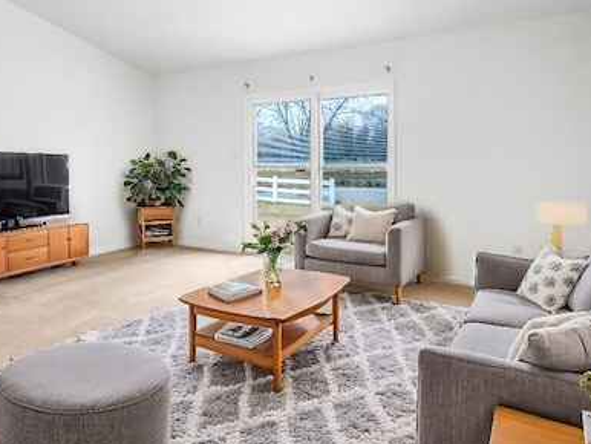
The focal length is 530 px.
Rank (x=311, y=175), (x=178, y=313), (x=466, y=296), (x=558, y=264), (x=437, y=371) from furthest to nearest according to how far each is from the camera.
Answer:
(x=311, y=175) → (x=466, y=296) → (x=178, y=313) → (x=558, y=264) → (x=437, y=371)

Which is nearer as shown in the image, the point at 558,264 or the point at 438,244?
the point at 558,264

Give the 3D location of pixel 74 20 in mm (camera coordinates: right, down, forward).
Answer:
(-2428, -2196, 5732)

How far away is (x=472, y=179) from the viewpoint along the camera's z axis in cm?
533

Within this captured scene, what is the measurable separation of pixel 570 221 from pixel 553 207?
0.15 metres

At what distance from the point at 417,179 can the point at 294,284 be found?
2587mm

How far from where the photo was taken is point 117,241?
6919mm

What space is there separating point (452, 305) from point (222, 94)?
13.2 feet

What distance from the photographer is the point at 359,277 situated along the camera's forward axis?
4.62 metres

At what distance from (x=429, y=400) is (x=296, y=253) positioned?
10.8 ft

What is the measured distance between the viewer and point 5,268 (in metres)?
4.95

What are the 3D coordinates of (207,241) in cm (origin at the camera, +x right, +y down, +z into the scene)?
(-122, 27, 715)

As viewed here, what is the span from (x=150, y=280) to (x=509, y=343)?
3710mm

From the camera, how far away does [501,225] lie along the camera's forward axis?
522cm

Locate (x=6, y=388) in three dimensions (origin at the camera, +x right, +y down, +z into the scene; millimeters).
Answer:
(-1033, 594, 1768)

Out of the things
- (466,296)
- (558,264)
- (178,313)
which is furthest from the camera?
(466,296)

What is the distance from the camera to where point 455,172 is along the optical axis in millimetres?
5411

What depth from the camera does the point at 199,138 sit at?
23.2ft

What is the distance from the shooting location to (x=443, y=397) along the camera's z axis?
1675 millimetres

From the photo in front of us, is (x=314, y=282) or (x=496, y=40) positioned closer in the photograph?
(x=314, y=282)

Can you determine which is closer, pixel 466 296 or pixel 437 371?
pixel 437 371

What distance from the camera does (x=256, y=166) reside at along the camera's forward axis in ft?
22.2

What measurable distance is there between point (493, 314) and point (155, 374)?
181 cm
